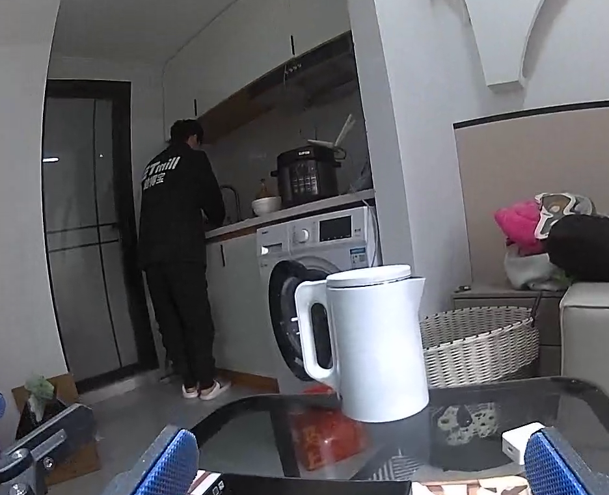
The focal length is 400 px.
Operator: Depth to the point at (170, 421), please. Reply in plain English.
Robot: The depth of the point at (170, 421) is 1.76 m.
Operator: From the camera's viewpoint, is the point at (354, 458) closer in than the point at (102, 335)? Reply YES or NO.
Robot: YES
Operator: Find the distance between the point at (362, 340) and the point at (151, 137). Reply in plain English.
Robot: A straight line from the point at (362, 340) to the point at (151, 137) would be 2.71 m long.
Operator: Which object lies further away from the lens, the point at (161, 144) or the point at (362, 340)? Reply in plain English.
Robot: Of the point at (161, 144) and the point at (362, 340), the one with the larger depth is the point at (161, 144).
Operator: Give me the range from the camera to the point at (93, 159). Reply in plain English.
Robot: The point at (93, 159) has a depth from the camera of 2.46 m.
